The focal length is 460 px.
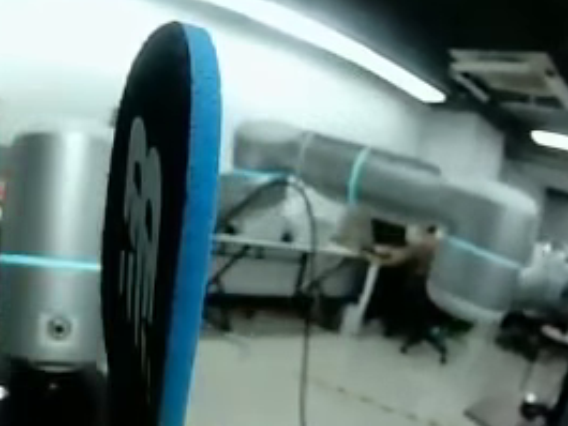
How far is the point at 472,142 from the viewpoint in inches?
187.64

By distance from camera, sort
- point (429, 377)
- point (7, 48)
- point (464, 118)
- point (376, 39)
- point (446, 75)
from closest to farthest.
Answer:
point (7, 48) < point (429, 377) < point (376, 39) < point (446, 75) < point (464, 118)

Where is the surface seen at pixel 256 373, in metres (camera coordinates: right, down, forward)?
(-0.154, 1.031, 2.801)

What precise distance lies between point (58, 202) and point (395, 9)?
426.5 centimetres

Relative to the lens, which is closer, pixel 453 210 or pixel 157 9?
pixel 453 210

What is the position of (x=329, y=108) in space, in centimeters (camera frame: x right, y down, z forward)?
(44.4, -96.6, 413.3)

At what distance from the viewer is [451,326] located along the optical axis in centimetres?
437.3

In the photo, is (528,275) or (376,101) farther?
(376,101)

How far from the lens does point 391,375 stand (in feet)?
10.774

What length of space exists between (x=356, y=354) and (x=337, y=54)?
8.820ft

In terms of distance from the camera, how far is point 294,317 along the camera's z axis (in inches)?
161.75

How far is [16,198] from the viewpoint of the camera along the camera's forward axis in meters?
0.291

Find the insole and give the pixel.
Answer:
[166,294]

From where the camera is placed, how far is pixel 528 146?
5606 mm

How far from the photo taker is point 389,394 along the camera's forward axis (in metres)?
2.928

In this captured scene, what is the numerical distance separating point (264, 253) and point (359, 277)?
1.024 metres

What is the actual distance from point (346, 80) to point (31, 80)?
9.222 feet

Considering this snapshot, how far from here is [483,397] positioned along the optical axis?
3.268 m
